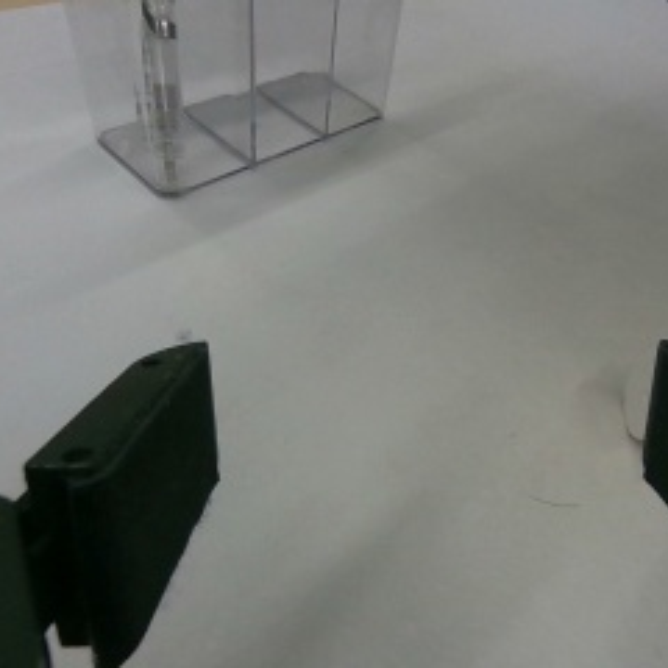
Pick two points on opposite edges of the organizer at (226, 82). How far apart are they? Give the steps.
Physical span ≈ 13.3 cm
Opposite edges: (87, 97), (385, 97)
Apparent span = 385 - 87 = 298 px
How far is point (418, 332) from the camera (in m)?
0.209
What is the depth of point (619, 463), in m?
0.183
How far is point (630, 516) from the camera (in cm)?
17.1
